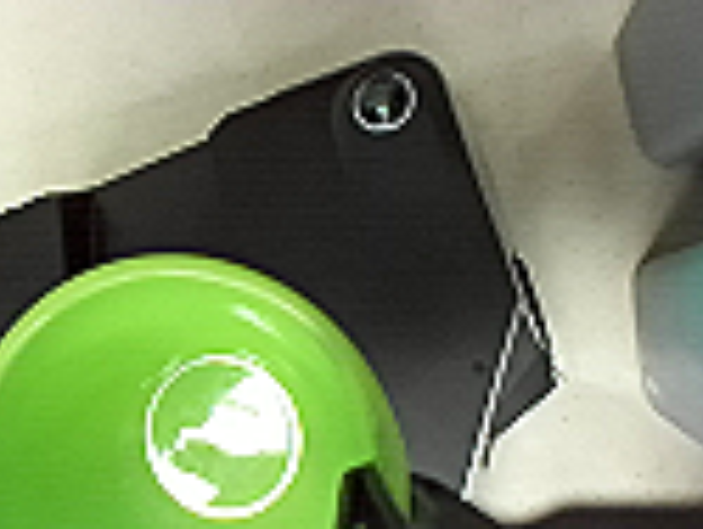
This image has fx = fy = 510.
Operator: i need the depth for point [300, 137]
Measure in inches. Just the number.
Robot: 17.8
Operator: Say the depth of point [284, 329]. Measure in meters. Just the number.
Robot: 0.158
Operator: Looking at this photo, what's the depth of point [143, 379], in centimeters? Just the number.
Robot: 16.8
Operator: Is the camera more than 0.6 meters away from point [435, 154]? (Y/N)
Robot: N
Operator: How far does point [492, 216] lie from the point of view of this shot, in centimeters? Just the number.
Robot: 40.6
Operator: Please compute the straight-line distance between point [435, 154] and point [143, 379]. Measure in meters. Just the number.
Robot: 0.312
